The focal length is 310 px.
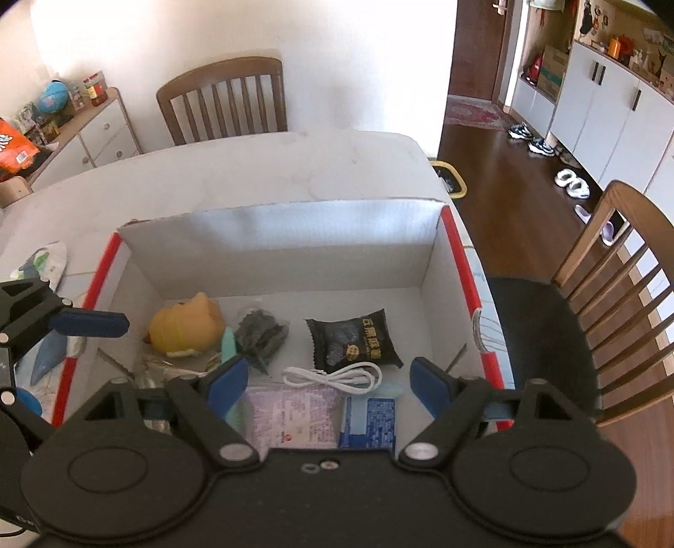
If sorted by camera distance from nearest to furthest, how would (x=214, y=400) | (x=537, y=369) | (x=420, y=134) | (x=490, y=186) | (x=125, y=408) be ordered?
(x=125, y=408)
(x=214, y=400)
(x=537, y=369)
(x=420, y=134)
(x=490, y=186)

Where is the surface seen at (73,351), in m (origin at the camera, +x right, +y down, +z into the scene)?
(-0.182, 0.051, 0.156)

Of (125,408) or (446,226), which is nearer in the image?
(125,408)

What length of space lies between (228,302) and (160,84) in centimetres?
110.9

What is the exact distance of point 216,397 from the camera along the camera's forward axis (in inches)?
3.68

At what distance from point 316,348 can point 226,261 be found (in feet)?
0.356

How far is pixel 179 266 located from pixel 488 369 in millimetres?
256

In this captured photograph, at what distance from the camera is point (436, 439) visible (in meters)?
0.059

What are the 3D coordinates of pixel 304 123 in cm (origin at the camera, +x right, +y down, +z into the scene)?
(-12.1, -57.6, 110.1)

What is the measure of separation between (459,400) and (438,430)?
1.7 cm

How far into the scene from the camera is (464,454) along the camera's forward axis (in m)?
0.052

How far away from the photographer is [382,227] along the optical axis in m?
0.243

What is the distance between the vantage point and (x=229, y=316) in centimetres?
28.8

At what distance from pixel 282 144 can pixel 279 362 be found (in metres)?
0.367

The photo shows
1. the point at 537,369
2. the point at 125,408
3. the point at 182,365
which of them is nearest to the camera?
the point at 125,408

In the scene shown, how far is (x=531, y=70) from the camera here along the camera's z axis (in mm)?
1750

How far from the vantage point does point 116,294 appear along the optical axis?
213 millimetres

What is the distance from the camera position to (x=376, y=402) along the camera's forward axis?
223 millimetres

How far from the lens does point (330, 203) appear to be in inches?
8.88

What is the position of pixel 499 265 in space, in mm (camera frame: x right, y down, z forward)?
(721, -43, 1267)

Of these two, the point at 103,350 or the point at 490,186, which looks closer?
the point at 103,350

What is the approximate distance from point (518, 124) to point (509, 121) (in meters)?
0.196

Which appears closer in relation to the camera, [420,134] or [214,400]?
[214,400]
